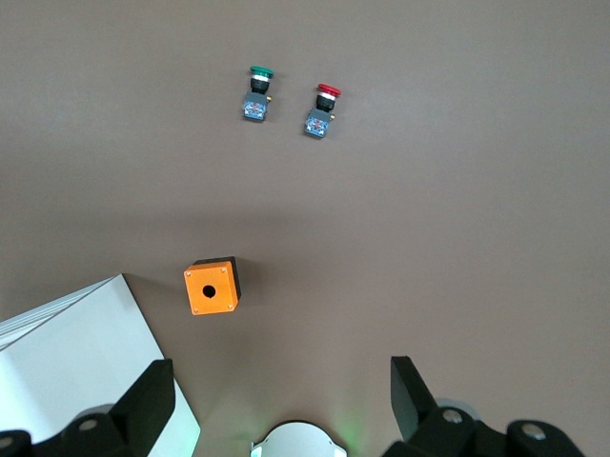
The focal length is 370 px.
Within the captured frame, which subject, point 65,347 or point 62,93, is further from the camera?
point 62,93

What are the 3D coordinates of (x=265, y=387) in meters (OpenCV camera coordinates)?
(-0.081, 0.306, 0.711)

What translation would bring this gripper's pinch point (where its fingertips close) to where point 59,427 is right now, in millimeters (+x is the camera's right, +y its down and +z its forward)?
(-277, 170, 261)

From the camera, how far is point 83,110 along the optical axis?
2.009ft

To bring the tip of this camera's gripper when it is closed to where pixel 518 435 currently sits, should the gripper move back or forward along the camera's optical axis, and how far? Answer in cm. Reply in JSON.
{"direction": "back", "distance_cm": 6.9}

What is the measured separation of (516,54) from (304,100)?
339 mm

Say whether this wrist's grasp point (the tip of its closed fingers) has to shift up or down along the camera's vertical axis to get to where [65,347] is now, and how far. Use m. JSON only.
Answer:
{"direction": "down", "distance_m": 0.094}

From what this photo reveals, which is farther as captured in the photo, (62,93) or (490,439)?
(62,93)

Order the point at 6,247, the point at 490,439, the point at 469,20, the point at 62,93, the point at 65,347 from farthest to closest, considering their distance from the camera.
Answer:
the point at 6,247, the point at 62,93, the point at 469,20, the point at 65,347, the point at 490,439

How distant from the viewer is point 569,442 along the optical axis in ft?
0.304

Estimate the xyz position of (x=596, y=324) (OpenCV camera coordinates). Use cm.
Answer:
(52.3, 17.1, 66.1)

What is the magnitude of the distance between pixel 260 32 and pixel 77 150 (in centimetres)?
36.8

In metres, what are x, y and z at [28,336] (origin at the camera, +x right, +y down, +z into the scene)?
(-0.330, 0.126, 0.431)

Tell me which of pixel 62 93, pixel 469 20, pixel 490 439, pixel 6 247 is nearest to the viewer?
pixel 490 439

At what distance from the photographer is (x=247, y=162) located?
62.2cm

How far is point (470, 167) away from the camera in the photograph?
611mm

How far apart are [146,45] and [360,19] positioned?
1.129 ft

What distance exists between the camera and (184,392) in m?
0.719

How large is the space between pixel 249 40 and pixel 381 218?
0.361m

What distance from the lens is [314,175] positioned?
623mm

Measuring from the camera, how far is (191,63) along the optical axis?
1.941ft

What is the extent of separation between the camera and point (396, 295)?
66.2 cm

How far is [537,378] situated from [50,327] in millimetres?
807

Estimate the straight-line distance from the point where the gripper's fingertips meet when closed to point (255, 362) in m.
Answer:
0.575

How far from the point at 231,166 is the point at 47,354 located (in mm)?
368

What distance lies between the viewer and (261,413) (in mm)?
724

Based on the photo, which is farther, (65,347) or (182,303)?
(182,303)
